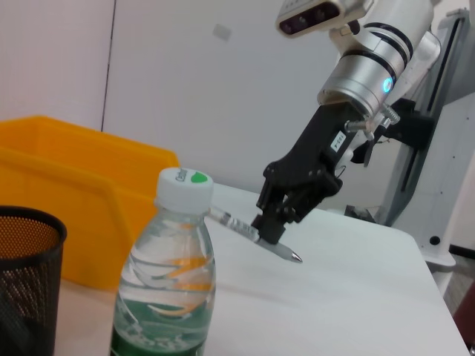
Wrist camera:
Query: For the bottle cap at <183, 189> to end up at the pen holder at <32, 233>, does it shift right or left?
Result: left
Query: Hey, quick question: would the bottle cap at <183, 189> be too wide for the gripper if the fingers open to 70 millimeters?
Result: no
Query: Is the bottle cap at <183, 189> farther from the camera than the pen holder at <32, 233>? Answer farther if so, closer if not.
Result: closer
